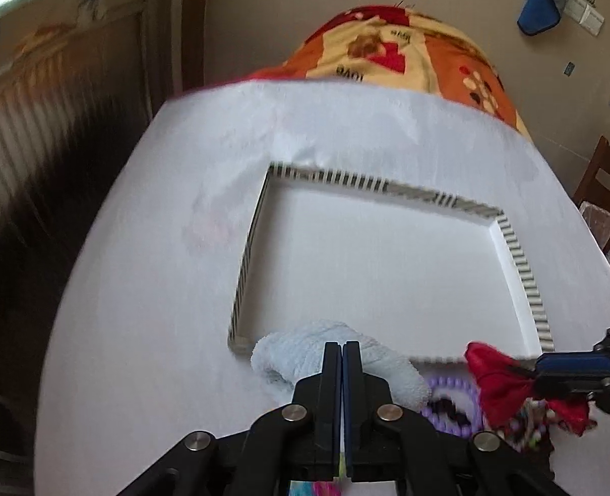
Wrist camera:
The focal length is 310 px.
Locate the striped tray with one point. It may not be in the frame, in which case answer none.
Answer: (521, 263)
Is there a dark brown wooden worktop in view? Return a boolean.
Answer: False
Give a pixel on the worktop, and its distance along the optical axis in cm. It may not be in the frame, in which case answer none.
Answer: (142, 286), 28.2cm
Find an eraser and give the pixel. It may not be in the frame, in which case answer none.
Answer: none
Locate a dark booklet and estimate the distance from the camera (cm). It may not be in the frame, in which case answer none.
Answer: none
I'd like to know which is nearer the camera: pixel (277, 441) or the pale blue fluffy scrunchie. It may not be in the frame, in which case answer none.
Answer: Pixel (277, 441)
